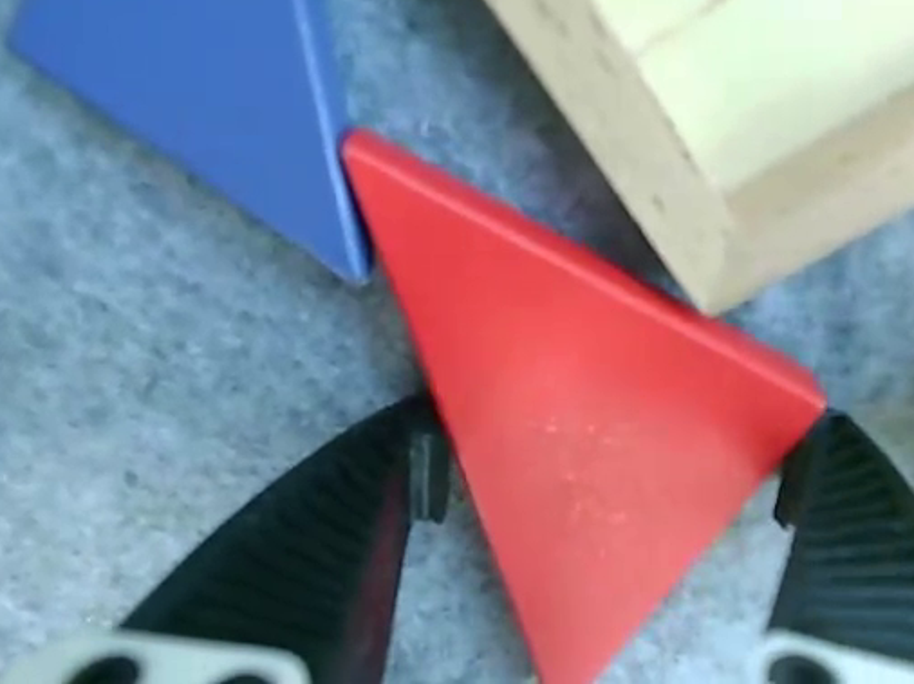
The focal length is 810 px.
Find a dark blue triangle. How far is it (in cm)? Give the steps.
Position in the image: (199, 8)
Edges: (64, 84), (327, 32)
Size in pixels = √((327 − 64)² + (84 − 32)²) = 268 px
True size ≈ 2.8 cm
Depth = focal length × true size ÷ size in pixels = 810 × 2.8 ÷ 268 = 8.5 cm
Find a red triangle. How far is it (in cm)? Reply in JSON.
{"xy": [575, 394], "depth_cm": 10.0}
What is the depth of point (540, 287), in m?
0.093
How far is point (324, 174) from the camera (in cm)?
9.0
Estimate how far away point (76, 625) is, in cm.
13.3
